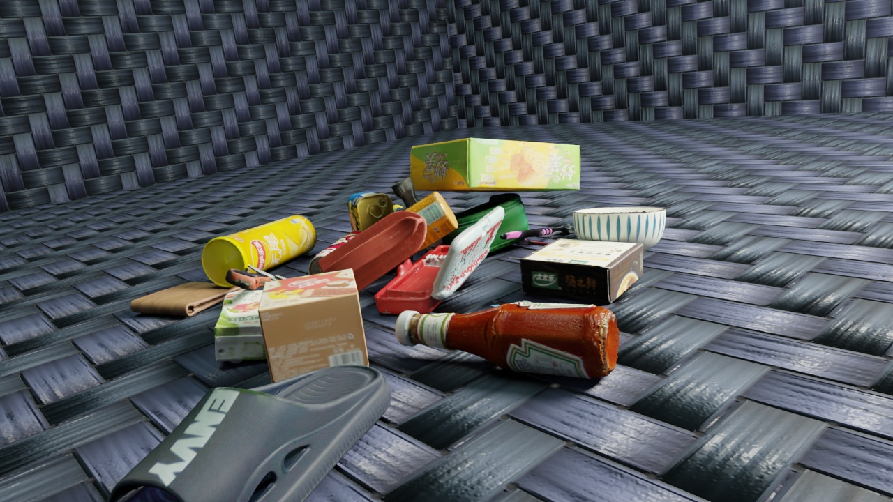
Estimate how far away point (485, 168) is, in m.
0.93
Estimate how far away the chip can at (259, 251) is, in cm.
97.9
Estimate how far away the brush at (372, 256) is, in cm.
80.0
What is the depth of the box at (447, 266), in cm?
80.5
